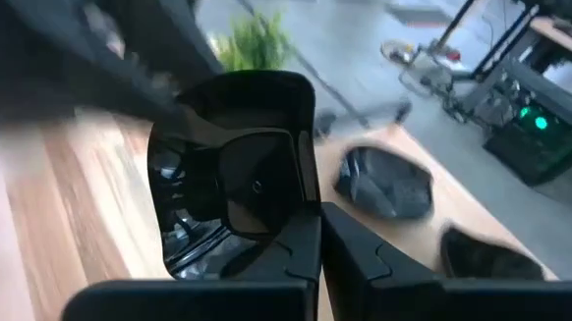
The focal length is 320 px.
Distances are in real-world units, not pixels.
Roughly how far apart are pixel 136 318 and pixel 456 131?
2834mm

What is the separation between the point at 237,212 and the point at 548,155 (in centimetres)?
266.5

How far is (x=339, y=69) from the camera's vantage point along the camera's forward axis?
262.9 cm

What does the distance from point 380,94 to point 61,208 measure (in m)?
2.460

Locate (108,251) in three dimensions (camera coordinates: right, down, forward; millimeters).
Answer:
(-198, 102, 350)

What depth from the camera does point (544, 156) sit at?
2134 mm

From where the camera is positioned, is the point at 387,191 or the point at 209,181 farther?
the point at 387,191

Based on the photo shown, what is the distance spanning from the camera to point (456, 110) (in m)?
2.677

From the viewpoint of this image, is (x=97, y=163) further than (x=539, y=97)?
No

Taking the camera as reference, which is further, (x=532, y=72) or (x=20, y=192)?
(x=532, y=72)

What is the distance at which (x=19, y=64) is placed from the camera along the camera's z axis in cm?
12.5

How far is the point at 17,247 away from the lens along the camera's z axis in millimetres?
325

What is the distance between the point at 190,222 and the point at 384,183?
0.215 meters

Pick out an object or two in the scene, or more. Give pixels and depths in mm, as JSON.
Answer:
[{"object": "glossy black mini plate", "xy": [236, 178], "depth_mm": 134}]

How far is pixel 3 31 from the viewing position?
0.389ft

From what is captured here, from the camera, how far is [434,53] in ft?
10.465

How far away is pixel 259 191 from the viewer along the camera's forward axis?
130 millimetres

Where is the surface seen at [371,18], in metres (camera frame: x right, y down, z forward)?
(0.975, -1.636, 3.662)
